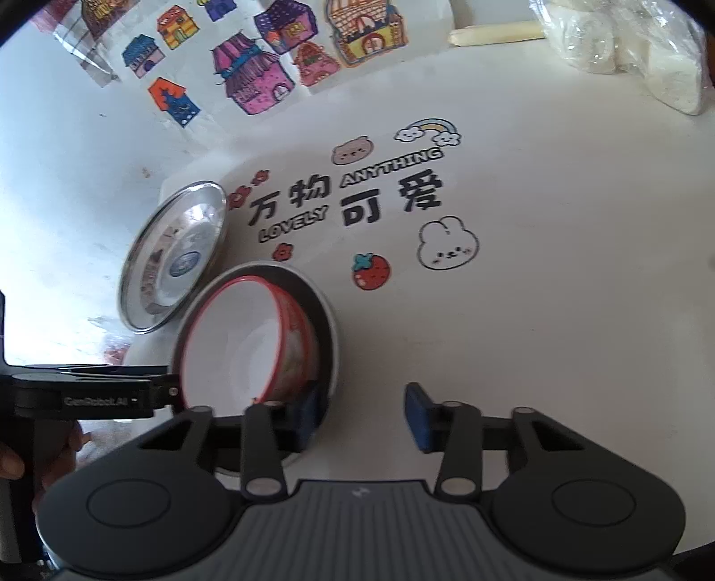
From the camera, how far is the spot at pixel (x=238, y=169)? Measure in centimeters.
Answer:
About 33.3 centimeters.
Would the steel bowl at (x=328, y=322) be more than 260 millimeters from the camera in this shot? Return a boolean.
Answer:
False
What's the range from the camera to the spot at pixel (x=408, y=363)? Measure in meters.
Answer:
About 0.195 meters.
